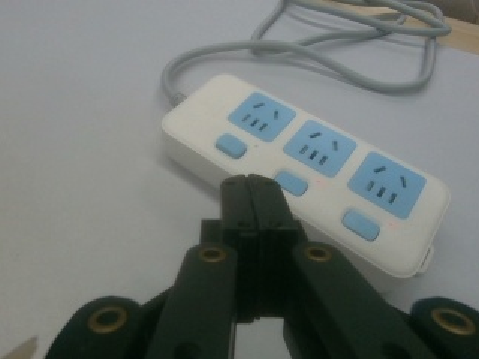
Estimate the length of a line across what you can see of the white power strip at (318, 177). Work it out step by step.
True size ≈ 16.4 cm
Endpoints: (176, 106), (433, 236)
Apparent size = √((433 − 176)² + (236 − 106)²) = 288 px
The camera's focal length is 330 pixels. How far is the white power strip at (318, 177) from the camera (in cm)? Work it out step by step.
Depth = focal length × true size ÷ apparent size = 330 × 16.4 ÷ 288 = 18.8 cm
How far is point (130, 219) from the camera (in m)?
0.202
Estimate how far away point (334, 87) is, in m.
0.270
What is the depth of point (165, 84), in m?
0.247
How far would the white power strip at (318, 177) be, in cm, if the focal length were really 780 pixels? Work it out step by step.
Depth = focal length × true size ÷ apparent size = 780 × 16.4 ÷ 288 = 44.4 cm
